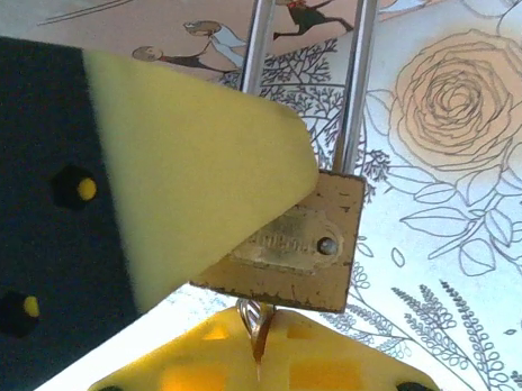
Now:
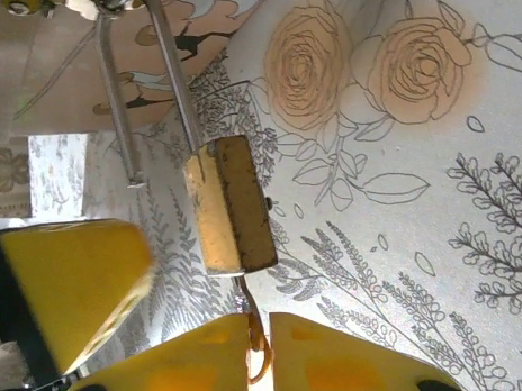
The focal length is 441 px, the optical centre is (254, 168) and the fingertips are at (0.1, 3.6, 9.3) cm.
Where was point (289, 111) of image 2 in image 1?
[422, 142]
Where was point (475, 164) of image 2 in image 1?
out of view
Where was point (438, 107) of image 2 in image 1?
out of view
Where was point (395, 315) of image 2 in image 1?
out of view
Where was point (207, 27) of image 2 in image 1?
[343, 11]
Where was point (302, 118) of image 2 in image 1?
[440, 156]
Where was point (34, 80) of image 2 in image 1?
out of view
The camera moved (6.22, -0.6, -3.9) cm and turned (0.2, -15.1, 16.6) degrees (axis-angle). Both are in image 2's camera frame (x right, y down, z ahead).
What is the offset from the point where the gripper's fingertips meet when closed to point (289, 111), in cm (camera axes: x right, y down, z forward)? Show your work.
In image 1: (422, 142)
Lens distortion: small
With the camera's turn undone = (422, 142) rotated by (-0.2, 15.1, -16.6) degrees = (554, 67)
Parallax in x = 554 - 289 = 265 px
Pixels from centre = 554 - 254 = 300 px
Depth = (focal length × move right - pixels from centre × move ahead) / parallax = (441 × 6.22 - 300 × (-3.9)) / 265 = (2743.02 - (-1170)) / 265 = 3913.02 / 265 = 14.8 cm
Right of the camera = (x - centre x) × depth / focal length = (289 - 254) × 14.8 / 441 = 1.2 cm
Down from the camera = (y - centre y) × depth / focal length = (111 - 168) × 14.8 / 441 = -1.9 cm
Offset = (right, down, depth) - fingertips = (1.2, -1.9, 14.8) - (0.1, 3.6, 9.3) = (1.1, -5.5, 5.5) cm
Is that point where the fingertips would close? no
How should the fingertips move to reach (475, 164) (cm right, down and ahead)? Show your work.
In image 1: out of view, so can't triangulate
Depth ≈ 9.8 cm
Right of the camera = (x - centre x) × depth / focal length = (475 - 254) × 9.8 / 441 = 4.9 cm
Down from the camera = (y - centre y) × depth / focal length = (164 - 168) × 9.8 / 441 = -0.1 cm
Offset = (right, down, depth) - fingertips = (4.9, -0.1, 9.8) - (0.1, 3.6, 9.3) = (4.8, -3.7, 0.5) cm
Is that point where the fingertips would close? no
